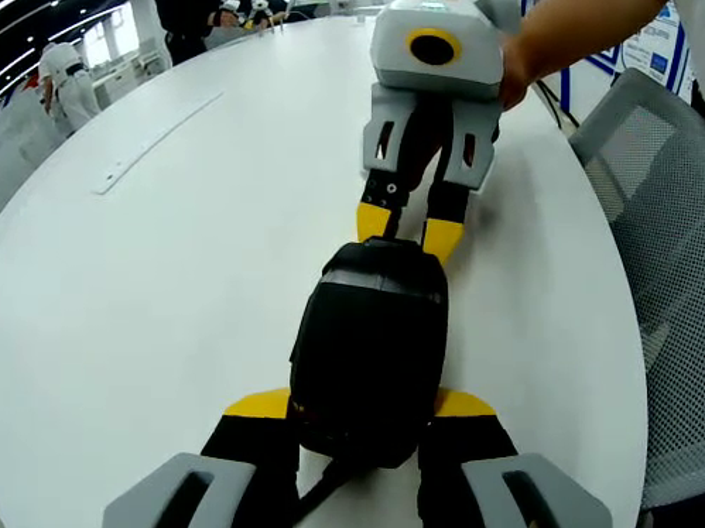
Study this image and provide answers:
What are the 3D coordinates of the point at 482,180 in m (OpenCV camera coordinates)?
(0.077, -0.050, 0.162)

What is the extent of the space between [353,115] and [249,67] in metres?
0.46

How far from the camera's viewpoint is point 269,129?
33.4 centimetres

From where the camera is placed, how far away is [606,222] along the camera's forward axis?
0.692 feet

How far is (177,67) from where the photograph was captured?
822 millimetres

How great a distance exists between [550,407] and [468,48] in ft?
0.64

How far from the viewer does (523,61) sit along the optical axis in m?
0.17

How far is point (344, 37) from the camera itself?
76.8 centimetres

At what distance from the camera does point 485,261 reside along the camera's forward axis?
19.2 cm

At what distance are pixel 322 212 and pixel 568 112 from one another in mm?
2965

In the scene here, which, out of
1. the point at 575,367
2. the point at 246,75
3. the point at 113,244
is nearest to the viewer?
the point at 575,367

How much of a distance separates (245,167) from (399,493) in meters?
0.30

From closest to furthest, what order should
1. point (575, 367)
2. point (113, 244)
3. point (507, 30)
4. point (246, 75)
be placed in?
point (507, 30)
point (575, 367)
point (113, 244)
point (246, 75)

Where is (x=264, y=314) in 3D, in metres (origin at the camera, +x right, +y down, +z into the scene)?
(-0.054, 0.031, 0.177)

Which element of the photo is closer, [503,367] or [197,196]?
[503,367]

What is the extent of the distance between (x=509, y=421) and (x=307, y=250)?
0.17 meters

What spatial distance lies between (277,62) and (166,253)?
23.50 inches

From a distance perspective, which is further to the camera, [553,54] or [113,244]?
[113,244]

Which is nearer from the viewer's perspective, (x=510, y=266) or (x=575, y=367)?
(x=575, y=367)

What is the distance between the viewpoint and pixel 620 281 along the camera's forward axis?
169mm

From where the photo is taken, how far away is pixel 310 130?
0.32 meters

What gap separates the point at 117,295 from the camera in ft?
0.62

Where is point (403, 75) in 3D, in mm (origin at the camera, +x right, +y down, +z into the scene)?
(28, -107, 144)
